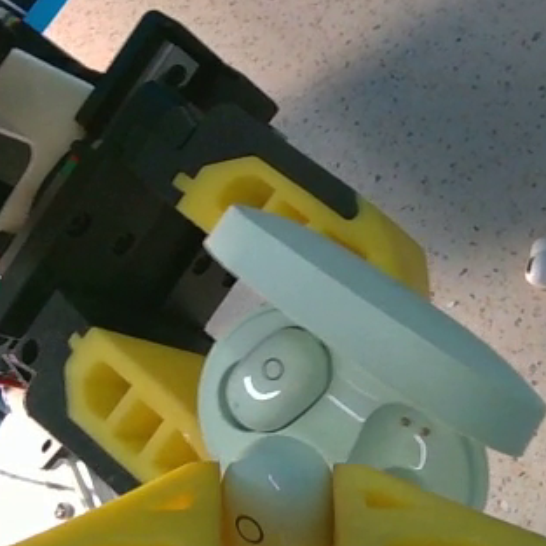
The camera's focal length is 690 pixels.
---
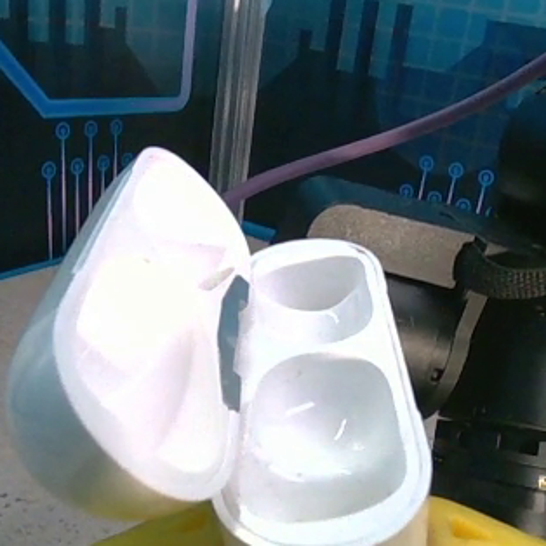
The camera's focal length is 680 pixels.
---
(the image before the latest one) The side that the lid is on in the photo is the right.
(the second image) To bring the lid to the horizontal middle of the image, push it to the right.
